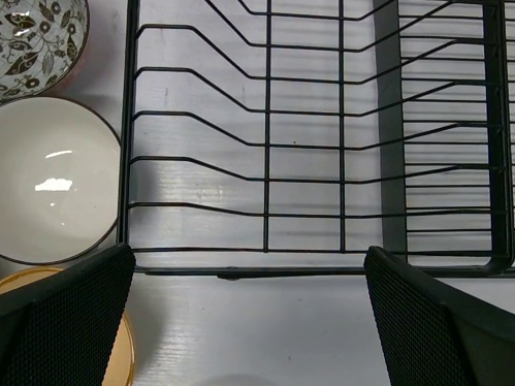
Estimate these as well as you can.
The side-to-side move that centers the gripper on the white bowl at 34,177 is 18 cm left.
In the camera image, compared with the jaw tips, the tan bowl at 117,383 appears lower.
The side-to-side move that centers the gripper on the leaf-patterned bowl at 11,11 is 20 cm left.
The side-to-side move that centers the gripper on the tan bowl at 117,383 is 10 cm left.
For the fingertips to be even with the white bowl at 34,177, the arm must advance 14 cm.
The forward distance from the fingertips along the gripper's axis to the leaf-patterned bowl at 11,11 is 24 cm.
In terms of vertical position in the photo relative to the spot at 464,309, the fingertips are further up.
